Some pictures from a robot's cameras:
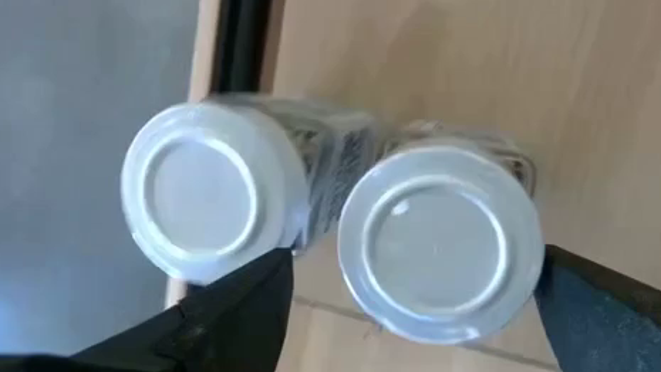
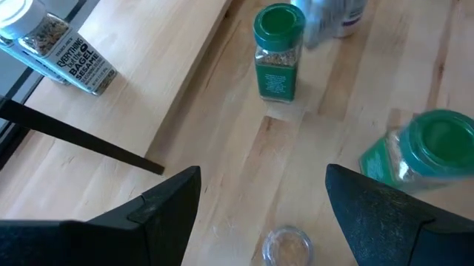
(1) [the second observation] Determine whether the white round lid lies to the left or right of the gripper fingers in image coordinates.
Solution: Left
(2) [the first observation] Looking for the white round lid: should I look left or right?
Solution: Right
